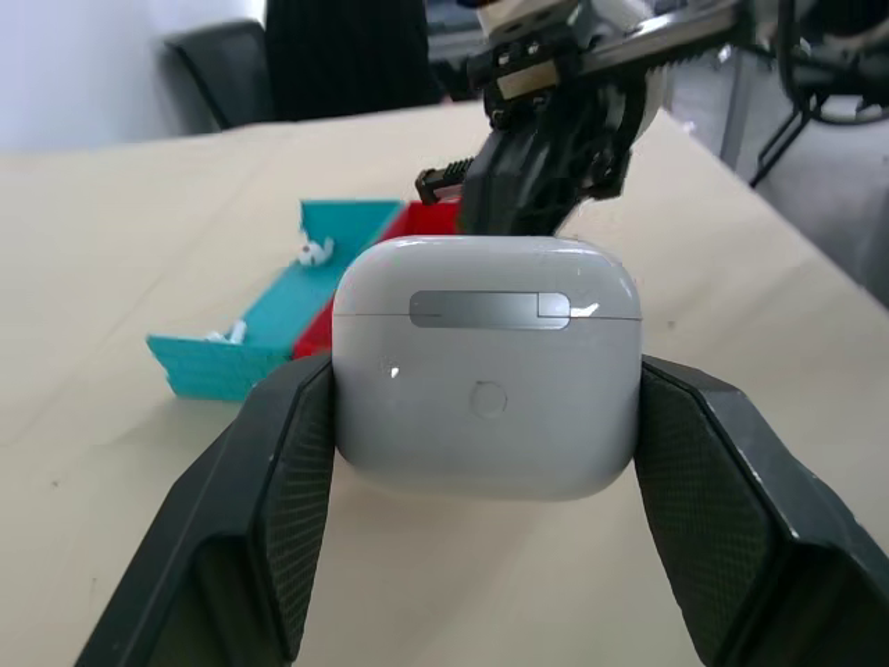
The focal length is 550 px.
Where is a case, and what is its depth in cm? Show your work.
Location: (488, 368)
Edges: (332, 363), (639, 371)
Span in pixels = √((639 - 332)² + (371 - 363)²) = 307 px
Actual span ≈ 5.2 cm
Depth = focal length · actual span / span in pixels = 550 · 5.2 / 307 = 9.3 cm
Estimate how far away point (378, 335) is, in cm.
9.1
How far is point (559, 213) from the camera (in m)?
0.193
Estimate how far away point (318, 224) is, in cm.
39.9
